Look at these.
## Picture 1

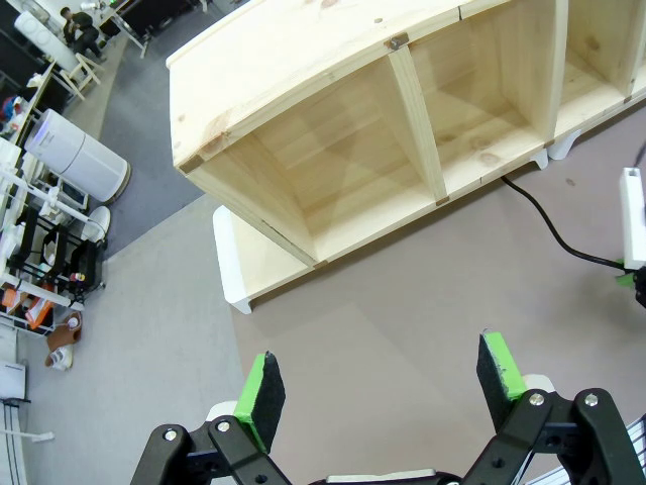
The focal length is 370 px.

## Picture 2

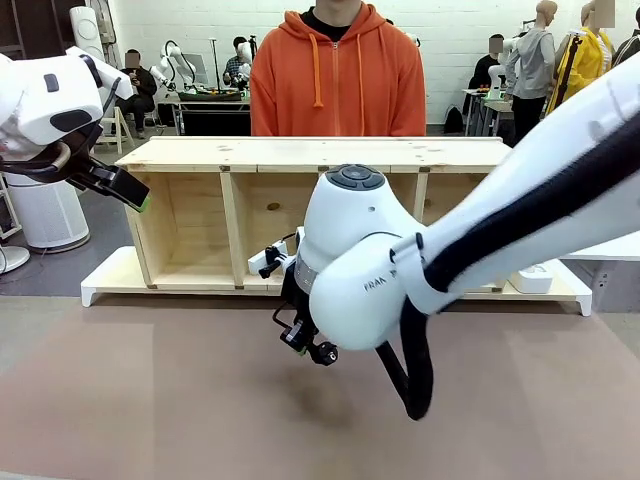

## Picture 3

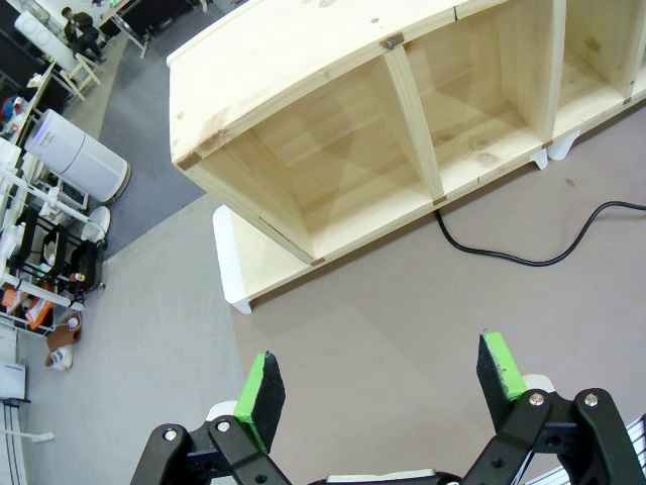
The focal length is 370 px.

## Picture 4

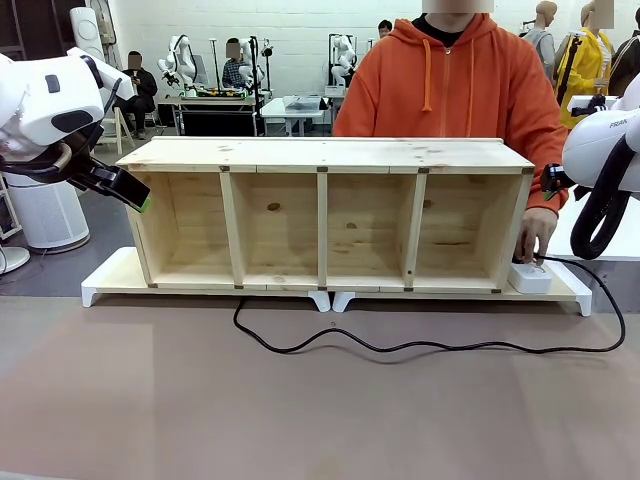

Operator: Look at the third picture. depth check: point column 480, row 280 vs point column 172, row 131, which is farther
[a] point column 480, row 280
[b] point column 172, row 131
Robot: a
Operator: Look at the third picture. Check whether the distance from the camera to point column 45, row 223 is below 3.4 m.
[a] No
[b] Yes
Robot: b
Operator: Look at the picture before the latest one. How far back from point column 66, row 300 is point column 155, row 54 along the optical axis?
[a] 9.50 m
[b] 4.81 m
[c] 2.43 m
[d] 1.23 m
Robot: d
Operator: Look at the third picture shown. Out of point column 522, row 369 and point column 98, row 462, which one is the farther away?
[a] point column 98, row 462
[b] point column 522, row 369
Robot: a
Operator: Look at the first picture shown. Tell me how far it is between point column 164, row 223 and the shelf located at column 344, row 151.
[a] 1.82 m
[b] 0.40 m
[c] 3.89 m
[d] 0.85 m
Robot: a
